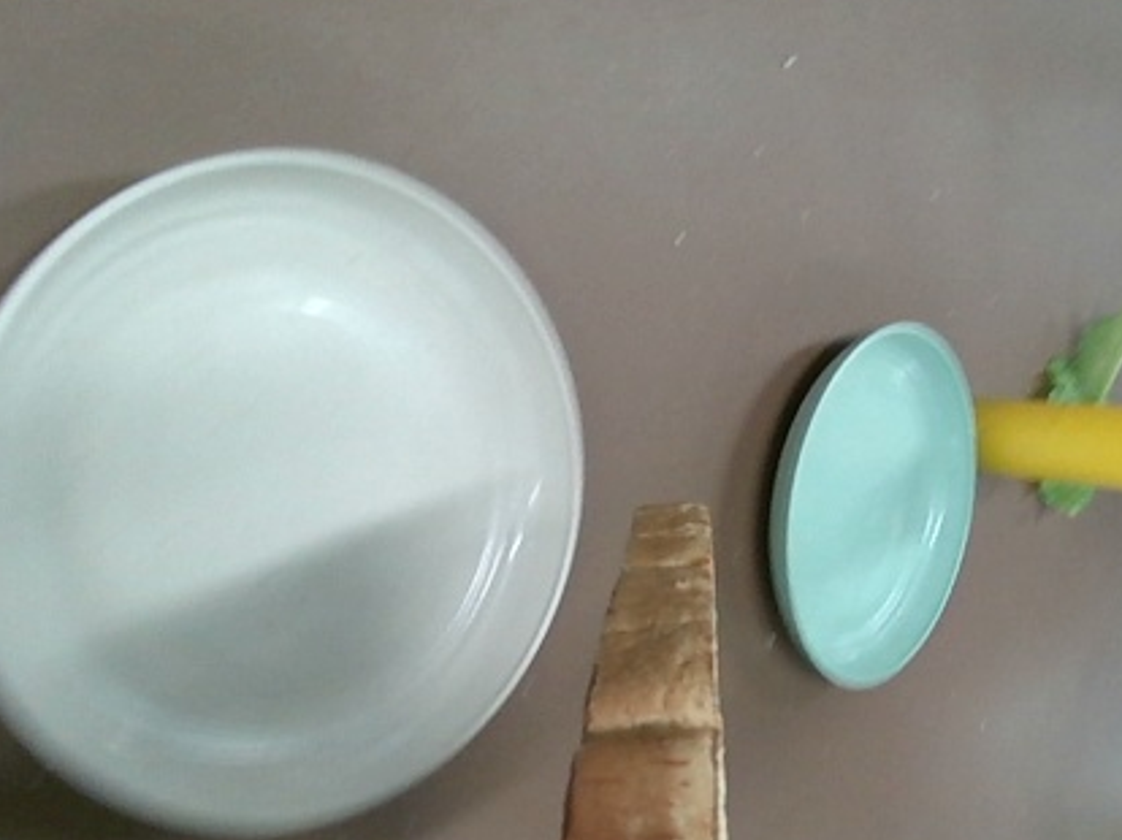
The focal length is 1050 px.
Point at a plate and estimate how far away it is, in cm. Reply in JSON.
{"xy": [258, 464], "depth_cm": 29.9}
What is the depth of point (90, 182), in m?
0.273
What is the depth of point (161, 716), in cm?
29.6
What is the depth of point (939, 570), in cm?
65.5
